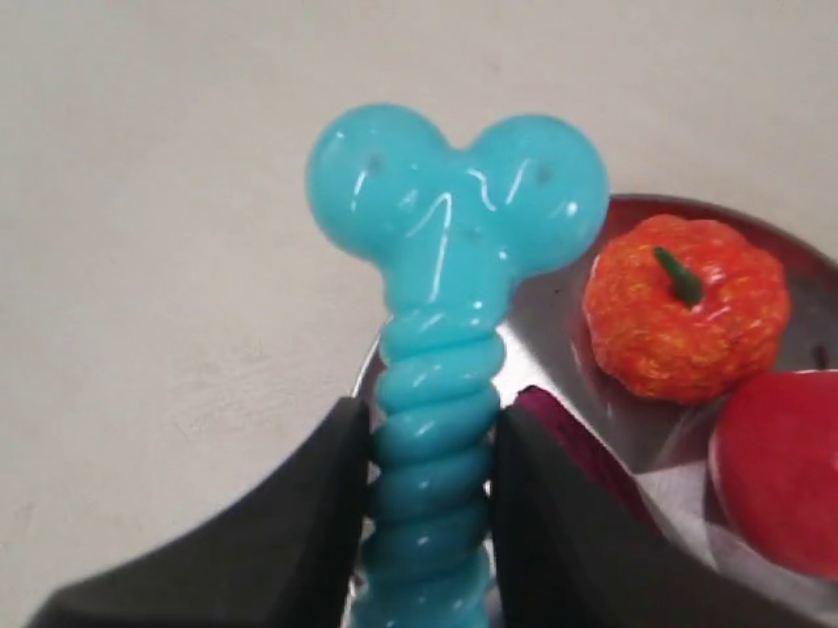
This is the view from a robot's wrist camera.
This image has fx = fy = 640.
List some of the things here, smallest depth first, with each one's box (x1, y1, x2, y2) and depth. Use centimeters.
- red toy fruit: [710, 370, 838, 580]; 22.7 cm
- red toy fruit: [583, 215, 791, 404]; 25.8 cm
- metal bowl: [355, 195, 838, 620]; 30.9 cm

